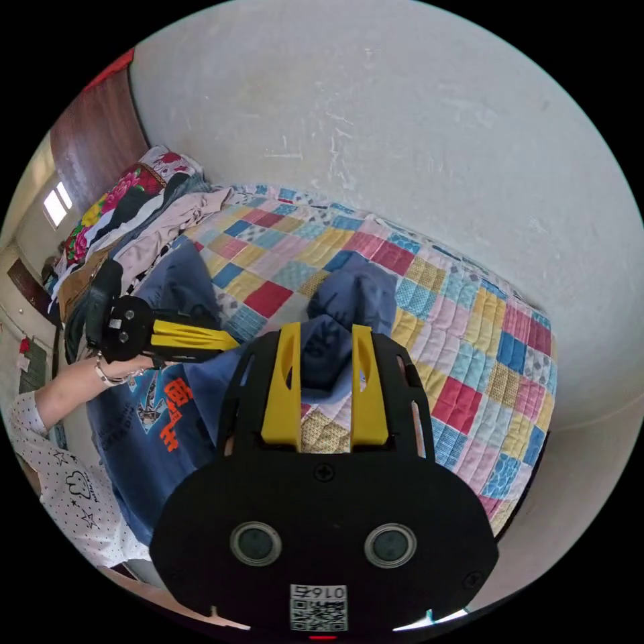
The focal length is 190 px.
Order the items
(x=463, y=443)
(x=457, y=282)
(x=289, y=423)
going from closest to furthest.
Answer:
1. (x=289, y=423)
2. (x=463, y=443)
3. (x=457, y=282)

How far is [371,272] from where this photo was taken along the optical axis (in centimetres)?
29.8

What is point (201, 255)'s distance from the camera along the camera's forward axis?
42.2 centimetres

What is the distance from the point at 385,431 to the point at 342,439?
0.182 metres

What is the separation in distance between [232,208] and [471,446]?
834 mm

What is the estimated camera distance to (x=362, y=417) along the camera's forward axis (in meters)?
0.065

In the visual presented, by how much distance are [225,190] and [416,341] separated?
31.99 inches

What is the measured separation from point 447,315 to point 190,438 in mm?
437

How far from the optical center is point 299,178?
0.437 metres

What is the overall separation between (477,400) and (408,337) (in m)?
0.145

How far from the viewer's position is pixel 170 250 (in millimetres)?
468

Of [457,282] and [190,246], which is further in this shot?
[190,246]

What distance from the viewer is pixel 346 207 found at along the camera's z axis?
1.384 feet

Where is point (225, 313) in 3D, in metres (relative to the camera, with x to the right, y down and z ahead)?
(-0.181, -0.023, 0.316)

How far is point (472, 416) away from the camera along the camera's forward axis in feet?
0.644

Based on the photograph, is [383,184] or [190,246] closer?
[383,184]

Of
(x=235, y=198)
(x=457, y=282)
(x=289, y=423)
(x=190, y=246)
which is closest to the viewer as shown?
(x=289, y=423)

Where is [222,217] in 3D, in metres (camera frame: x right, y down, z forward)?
(-0.332, -0.355, 0.504)

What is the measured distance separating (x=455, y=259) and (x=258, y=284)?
0.402 m

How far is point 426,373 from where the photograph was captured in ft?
0.786

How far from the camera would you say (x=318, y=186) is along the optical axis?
431 mm

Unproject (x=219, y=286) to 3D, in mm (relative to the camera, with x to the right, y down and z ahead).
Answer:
(-220, -83, 355)

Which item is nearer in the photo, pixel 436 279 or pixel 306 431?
pixel 306 431
